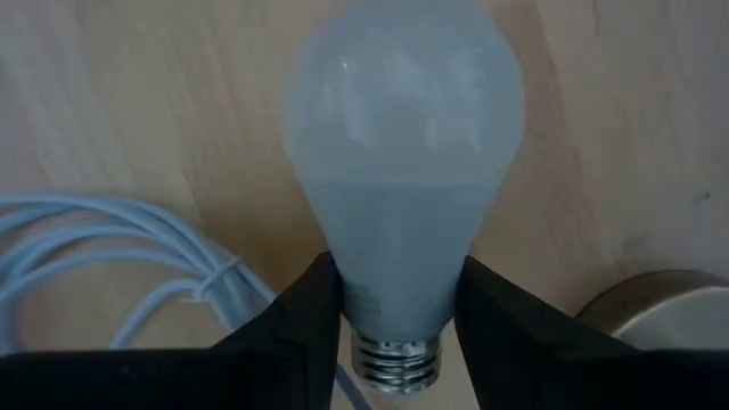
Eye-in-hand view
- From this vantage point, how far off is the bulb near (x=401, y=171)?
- That's 8.7 cm.
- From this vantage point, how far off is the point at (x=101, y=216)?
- That's 12.2 cm.
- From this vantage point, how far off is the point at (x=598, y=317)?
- That's 12.6 cm.
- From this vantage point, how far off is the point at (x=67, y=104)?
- That's 11.9 cm.
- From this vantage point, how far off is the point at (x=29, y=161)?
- That's 12.0 cm.
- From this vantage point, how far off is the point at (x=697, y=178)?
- That's 12.8 cm.
